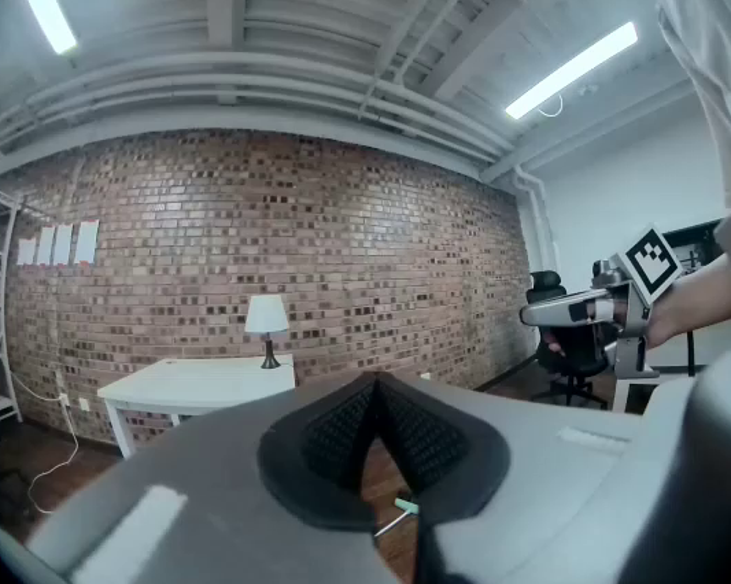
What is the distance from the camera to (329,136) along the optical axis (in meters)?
1.427

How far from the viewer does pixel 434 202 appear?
1.802 metres

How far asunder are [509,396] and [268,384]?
2.072 m

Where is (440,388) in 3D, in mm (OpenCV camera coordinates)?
(34, 45, 89)

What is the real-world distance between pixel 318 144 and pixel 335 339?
1.500m

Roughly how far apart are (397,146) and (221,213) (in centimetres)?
161.8

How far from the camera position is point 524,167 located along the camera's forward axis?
1.866 metres

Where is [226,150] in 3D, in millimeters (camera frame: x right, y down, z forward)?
(-1013, -994, 1131)

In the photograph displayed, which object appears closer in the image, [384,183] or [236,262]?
[236,262]

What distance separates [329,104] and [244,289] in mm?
1481

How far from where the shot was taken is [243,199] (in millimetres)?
1184

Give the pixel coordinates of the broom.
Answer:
(408, 507)

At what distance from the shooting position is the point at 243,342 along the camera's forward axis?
1163 mm

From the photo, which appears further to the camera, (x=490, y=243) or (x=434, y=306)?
(x=490, y=243)

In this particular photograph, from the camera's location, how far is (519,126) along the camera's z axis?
5.758ft

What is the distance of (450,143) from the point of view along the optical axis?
1.681m

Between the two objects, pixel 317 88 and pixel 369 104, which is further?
pixel 369 104

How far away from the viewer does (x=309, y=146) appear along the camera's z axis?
1368mm
